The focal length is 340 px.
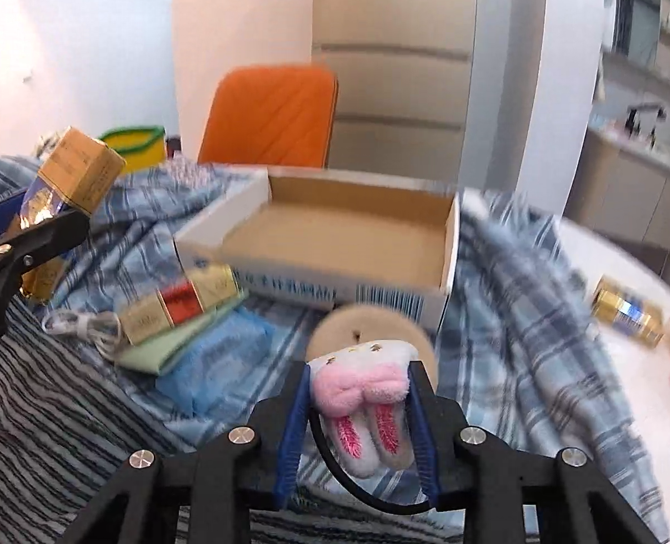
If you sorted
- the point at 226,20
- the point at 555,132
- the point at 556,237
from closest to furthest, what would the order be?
the point at 556,237, the point at 555,132, the point at 226,20

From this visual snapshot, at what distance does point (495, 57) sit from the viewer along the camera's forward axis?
4.014 feet

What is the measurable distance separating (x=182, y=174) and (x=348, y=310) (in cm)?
41.6

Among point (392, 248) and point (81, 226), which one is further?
point (392, 248)

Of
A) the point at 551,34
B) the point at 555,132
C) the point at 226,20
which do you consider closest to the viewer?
the point at 551,34

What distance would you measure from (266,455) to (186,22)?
2.021 metres

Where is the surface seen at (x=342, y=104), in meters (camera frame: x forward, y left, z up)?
(1.036, -0.018, 0.555)

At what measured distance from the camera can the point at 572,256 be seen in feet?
1.155

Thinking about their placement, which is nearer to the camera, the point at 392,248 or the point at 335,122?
the point at 392,248

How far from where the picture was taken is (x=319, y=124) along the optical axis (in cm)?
54.6

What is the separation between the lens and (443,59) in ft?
2.889

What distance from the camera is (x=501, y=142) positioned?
133.3 cm

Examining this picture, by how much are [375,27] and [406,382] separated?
3.641 ft

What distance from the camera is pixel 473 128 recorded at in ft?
4.774

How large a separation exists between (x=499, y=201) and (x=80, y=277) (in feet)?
1.783

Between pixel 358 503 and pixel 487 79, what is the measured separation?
5.562 ft

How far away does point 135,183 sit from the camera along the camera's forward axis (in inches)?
17.65

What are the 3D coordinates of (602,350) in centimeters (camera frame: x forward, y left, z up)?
(20.8, -21.5, -6.2)

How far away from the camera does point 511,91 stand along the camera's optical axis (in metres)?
1.167

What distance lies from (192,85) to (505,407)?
1.965 m

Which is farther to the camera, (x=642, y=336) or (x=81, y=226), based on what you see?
(x=642, y=336)

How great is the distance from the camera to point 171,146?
2670mm

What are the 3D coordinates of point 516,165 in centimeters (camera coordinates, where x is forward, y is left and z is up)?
(113.4, -69.0, 41.8)
